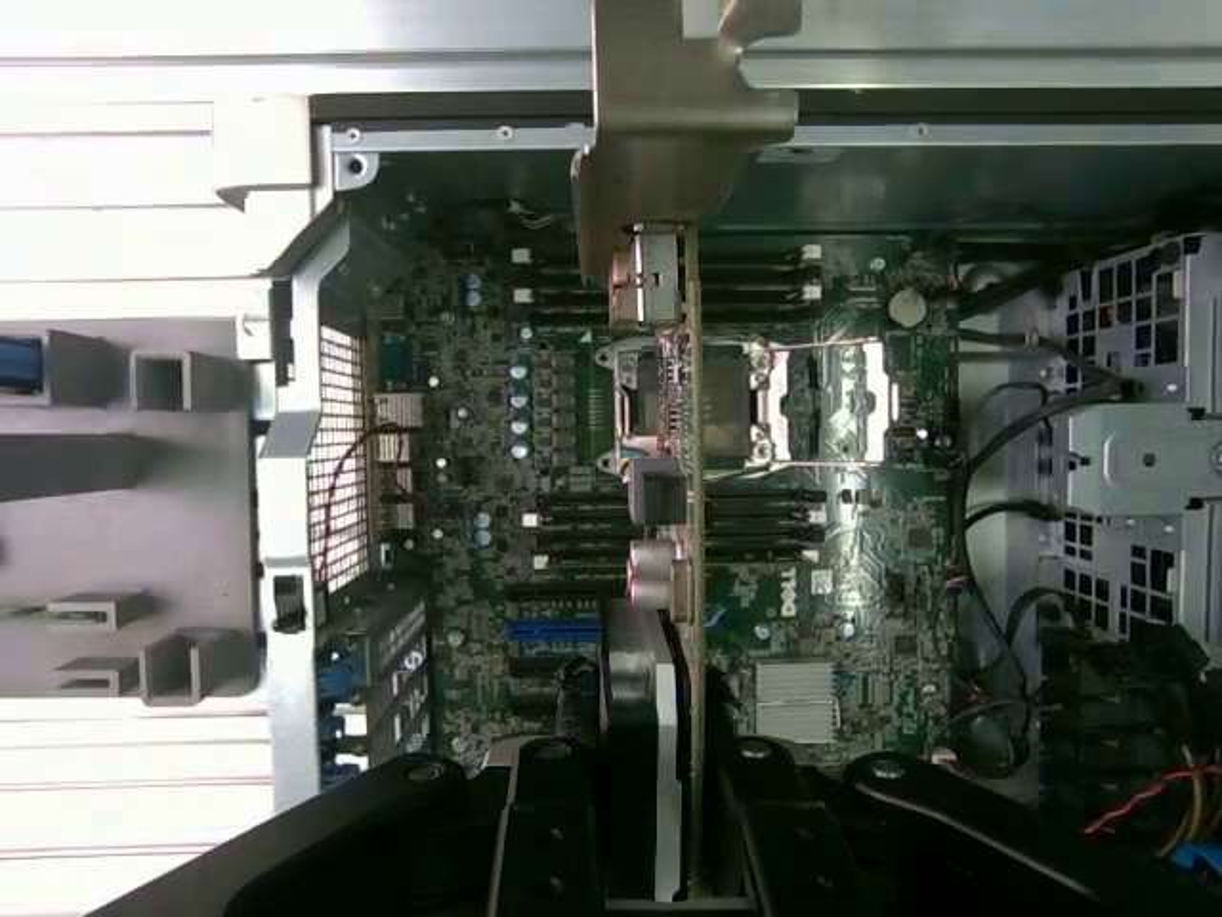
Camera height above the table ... 0.414 meters
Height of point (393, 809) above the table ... 0.325 meters
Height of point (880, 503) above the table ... 0.016 meters
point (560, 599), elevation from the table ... 0.018 meters
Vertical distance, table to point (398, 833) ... 0.325 meters
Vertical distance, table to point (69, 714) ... 0.000 meters
